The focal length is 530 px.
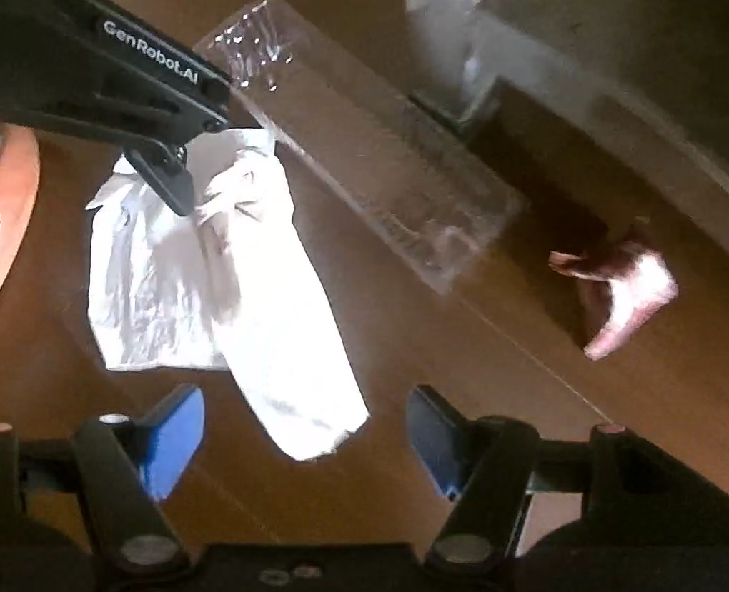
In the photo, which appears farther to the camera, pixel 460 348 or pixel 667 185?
pixel 460 348

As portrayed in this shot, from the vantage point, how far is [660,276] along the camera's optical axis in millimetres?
218

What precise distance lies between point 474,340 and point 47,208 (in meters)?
0.25

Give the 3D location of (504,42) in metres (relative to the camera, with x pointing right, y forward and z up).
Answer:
(0.052, 0.172, 0.090)

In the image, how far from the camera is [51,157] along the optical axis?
0.28m

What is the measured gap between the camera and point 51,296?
0.873ft

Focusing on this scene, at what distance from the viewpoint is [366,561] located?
5.7 cm

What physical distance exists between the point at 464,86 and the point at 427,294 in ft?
0.31

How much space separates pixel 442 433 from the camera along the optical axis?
0.352 feet

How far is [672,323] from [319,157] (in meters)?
0.20

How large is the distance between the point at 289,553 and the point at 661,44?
0.19 metres

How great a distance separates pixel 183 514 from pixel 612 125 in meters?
0.26

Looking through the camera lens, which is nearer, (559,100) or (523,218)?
(559,100)

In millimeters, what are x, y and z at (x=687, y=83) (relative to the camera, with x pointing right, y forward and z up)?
(114, 149, 71)

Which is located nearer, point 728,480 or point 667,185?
point 667,185

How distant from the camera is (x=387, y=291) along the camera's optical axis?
24.9 cm

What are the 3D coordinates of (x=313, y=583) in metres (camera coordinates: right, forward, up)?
(-0.005, 0.053, -0.032)

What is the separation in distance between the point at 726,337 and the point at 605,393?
0.248 feet

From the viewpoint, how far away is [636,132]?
16.7cm

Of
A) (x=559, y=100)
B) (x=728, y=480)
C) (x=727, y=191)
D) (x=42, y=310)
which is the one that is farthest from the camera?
(x=42, y=310)

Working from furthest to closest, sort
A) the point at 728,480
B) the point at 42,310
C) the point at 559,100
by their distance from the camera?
the point at 42,310 → the point at 728,480 → the point at 559,100

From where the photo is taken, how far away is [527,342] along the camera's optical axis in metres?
0.24

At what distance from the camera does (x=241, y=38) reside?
10.46 inches
